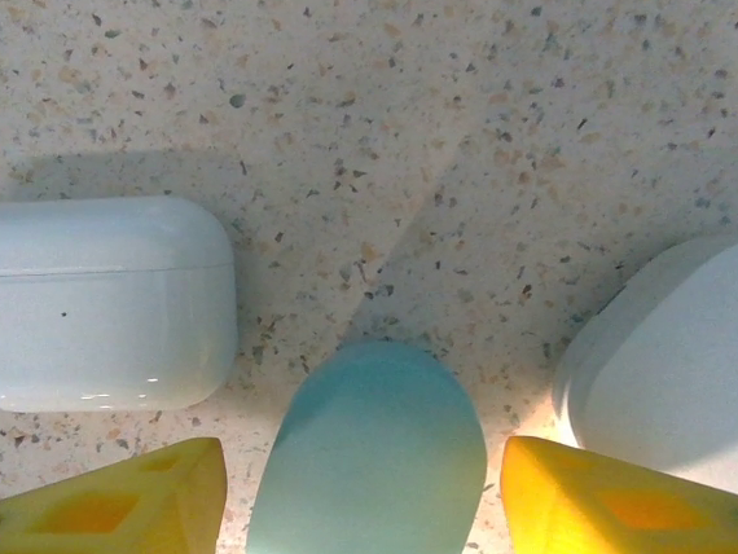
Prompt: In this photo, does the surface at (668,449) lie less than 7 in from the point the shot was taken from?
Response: yes

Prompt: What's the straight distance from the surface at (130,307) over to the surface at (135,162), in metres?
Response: 0.036 m

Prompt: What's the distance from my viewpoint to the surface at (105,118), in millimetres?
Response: 113 mm

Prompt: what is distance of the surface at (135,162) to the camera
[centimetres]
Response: 11.3 cm

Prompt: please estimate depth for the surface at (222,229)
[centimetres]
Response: 10.4 cm

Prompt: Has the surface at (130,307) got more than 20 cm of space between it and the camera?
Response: no

